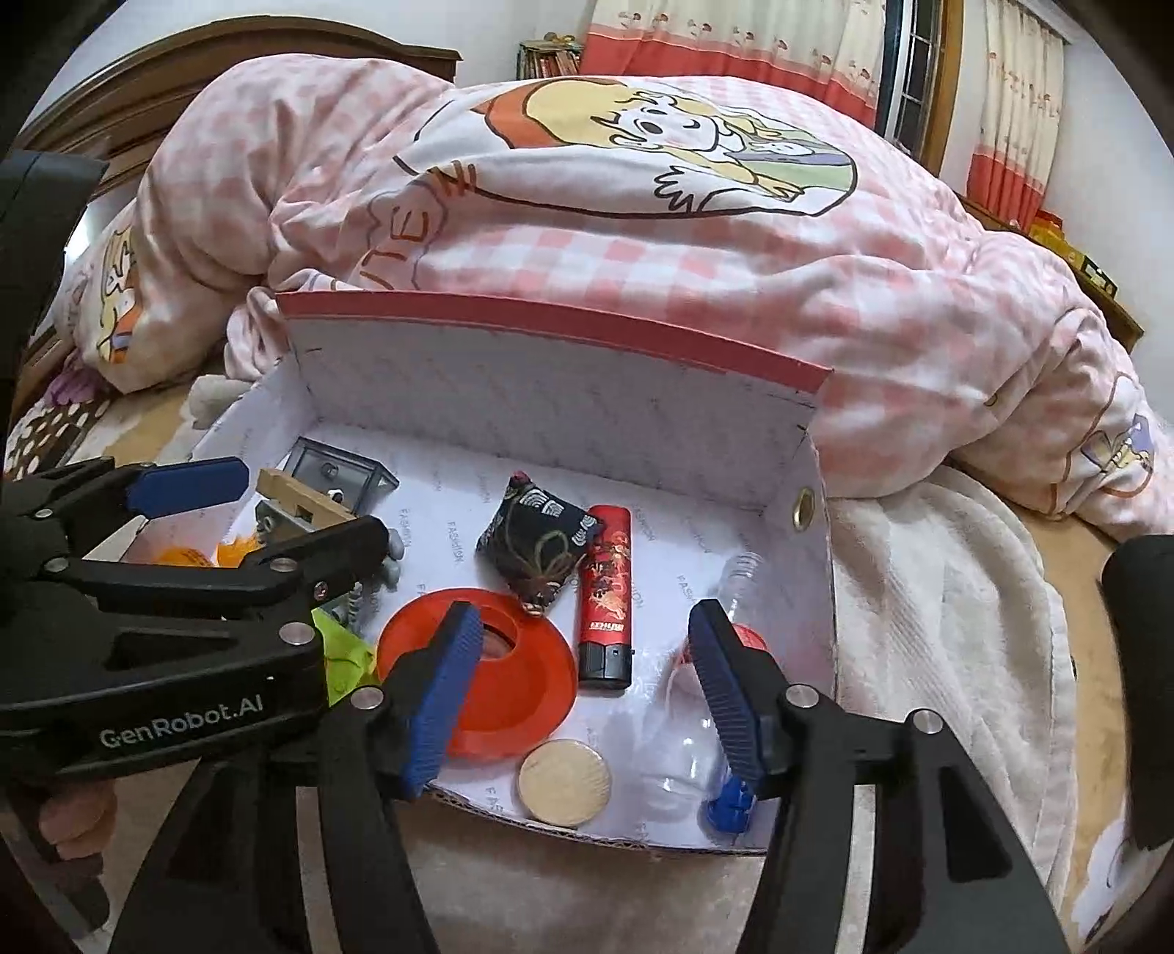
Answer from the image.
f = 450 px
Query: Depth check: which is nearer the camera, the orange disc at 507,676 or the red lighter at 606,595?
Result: The nearer one is the orange disc.
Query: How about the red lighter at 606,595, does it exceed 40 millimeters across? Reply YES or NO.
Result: NO
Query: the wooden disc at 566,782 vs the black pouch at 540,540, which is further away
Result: The black pouch sits farther back.
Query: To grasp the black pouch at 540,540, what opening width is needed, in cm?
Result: roughly 3.7 centimeters
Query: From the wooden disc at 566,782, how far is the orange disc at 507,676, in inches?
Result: Roughly 1.6 inches.
